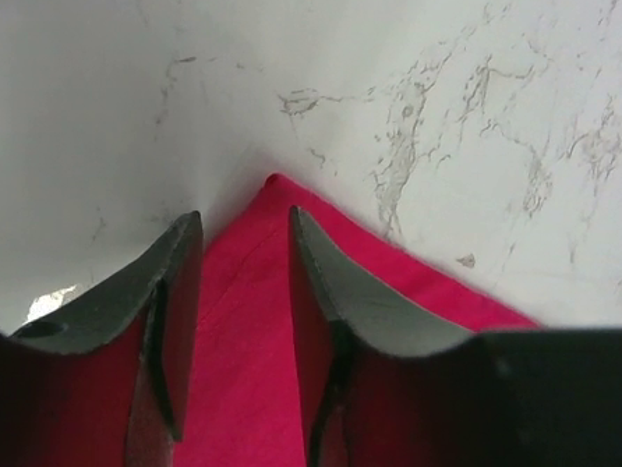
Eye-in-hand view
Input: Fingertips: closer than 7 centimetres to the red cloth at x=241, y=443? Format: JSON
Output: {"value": false}
